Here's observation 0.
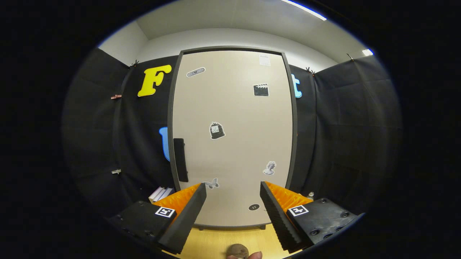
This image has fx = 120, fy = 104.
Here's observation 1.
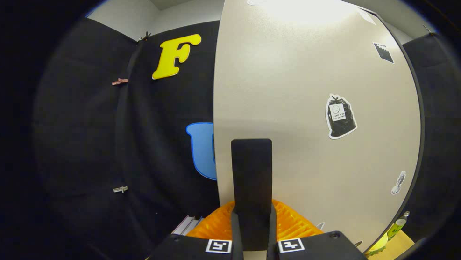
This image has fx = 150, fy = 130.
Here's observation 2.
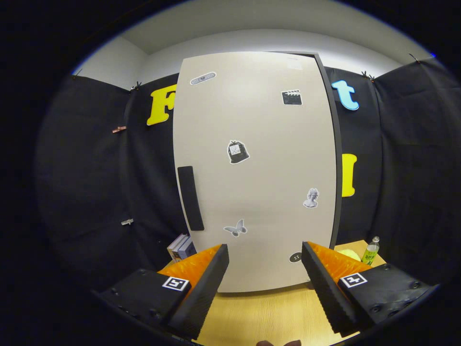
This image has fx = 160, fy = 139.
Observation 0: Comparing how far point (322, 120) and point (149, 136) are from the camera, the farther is point (322, 120).
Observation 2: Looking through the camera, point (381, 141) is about 0.632 meters away.
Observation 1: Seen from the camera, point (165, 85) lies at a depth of 0.710 meters.
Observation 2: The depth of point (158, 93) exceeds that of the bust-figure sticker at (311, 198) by 0.534 meters.
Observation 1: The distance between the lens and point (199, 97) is 0.678 meters.
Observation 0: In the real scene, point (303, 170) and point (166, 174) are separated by 1.175 meters, point to point.
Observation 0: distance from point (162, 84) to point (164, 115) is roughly 0.276 meters
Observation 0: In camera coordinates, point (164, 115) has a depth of 0.702 meters.
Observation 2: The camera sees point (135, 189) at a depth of 0.878 meters.
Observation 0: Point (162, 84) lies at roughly 0.676 meters from the camera.
